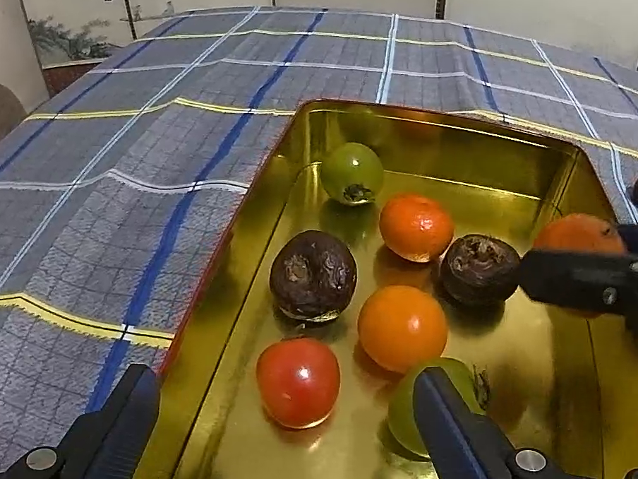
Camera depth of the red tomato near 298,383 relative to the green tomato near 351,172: closer.
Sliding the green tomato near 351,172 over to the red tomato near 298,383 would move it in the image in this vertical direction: down.
